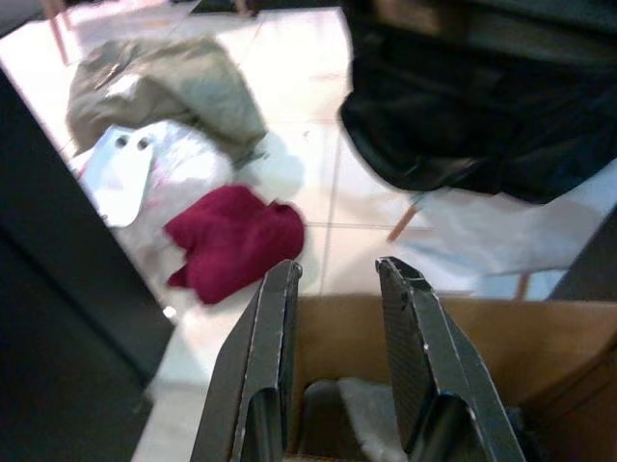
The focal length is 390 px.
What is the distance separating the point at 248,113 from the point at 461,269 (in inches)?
30.06

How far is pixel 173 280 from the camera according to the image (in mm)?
1032

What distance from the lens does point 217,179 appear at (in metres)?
1.024

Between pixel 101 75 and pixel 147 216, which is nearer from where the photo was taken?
pixel 147 216

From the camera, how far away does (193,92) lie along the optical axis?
1.078m

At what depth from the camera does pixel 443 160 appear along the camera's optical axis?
64.2 cm

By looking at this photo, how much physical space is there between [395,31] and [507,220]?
382 mm

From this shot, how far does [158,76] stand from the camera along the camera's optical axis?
104.1cm

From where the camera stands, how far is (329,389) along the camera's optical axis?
0.680 m

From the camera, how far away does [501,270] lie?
0.806m

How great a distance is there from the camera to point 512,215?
697mm

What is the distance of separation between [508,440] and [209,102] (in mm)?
1167

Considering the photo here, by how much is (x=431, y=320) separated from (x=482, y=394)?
17 millimetres

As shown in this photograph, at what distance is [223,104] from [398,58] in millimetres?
651

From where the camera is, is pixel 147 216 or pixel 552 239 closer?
pixel 552 239

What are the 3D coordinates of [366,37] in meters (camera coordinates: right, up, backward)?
(0.091, 0.320, -0.654)

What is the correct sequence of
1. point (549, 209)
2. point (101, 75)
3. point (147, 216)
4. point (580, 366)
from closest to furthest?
point (580, 366) → point (549, 209) → point (147, 216) → point (101, 75)

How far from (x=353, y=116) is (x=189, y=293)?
62.5cm

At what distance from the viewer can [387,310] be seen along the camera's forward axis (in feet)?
0.344

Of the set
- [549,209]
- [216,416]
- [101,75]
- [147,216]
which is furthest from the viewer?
[101,75]

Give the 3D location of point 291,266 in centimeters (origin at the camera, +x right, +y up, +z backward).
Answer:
(-0.5, -1.0, -10.2)

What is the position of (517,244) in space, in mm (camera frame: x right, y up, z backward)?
(386, -31, -738)

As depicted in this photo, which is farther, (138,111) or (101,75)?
(101,75)
